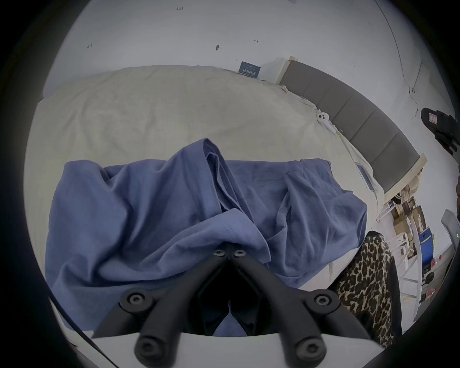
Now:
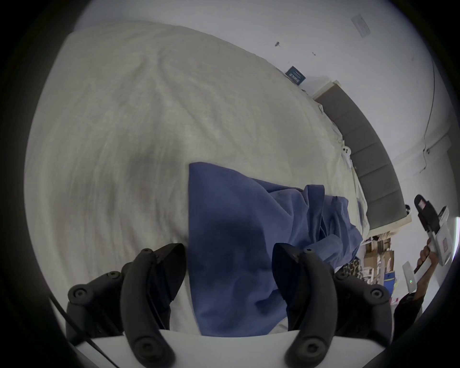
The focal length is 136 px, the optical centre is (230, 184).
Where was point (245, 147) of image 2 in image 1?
[124, 143]
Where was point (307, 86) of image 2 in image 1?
[266, 75]
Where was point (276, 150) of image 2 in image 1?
[169, 133]
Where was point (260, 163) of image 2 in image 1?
[138, 151]
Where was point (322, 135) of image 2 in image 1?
[280, 107]
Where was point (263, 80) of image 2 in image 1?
[190, 82]
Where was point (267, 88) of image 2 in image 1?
[190, 87]
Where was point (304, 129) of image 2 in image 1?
[240, 105]
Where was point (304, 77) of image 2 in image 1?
[259, 68]
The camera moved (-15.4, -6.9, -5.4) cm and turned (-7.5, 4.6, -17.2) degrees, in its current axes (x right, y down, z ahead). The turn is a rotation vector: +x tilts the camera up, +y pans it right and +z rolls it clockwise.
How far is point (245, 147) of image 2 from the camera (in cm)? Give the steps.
In image 1: (124, 143)
Lens distortion: too large to triangulate
Estimated depth ≈ 17.9 cm
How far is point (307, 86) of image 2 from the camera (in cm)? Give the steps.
In image 1: (266, 75)
Lens distortion: too large to triangulate
Estimated depth ≈ 88.2 cm
